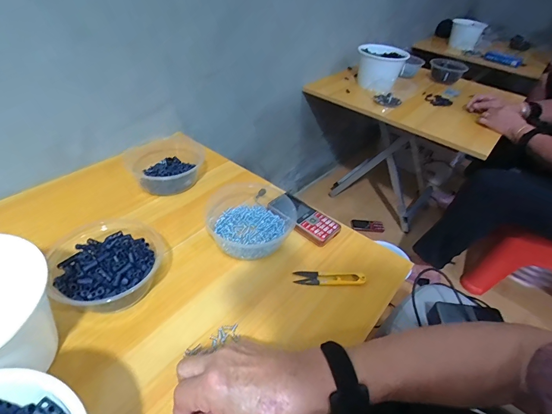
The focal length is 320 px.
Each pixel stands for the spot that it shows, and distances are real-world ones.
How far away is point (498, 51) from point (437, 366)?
70.68 inches

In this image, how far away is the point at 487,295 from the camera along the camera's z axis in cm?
112.6

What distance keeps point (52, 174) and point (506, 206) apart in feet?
3.492

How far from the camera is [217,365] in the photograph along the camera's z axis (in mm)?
290

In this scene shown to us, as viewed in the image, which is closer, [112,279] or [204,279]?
[112,279]

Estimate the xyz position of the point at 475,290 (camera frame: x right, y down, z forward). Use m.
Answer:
(0.706, 0.293, 1.142)

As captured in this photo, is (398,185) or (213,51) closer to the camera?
(213,51)

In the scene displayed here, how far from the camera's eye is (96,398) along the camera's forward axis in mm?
345

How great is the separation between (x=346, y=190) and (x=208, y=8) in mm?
959

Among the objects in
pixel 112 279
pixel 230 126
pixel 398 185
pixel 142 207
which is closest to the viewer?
pixel 112 279

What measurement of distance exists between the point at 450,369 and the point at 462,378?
16 millimetres

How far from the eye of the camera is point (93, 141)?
66.1cm

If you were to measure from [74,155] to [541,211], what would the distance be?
1.093 meters

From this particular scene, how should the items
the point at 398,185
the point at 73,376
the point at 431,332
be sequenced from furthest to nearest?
the point at 398,185, the point at 73,376, the point at 431,332

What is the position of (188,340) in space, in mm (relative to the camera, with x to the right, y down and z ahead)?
(-109, 166, 402)

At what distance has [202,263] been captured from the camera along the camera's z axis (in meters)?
0.494

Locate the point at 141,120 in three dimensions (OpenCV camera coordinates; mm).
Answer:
(-301, -192, 723)

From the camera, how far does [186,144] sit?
72.8 cm

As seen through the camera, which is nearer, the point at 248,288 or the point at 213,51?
the point at 248,288

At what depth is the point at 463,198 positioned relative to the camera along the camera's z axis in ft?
2.864

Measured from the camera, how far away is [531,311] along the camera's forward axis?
107.2 centimetres

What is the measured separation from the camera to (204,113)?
2.736 ft

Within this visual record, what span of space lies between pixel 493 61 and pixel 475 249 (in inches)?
40.16
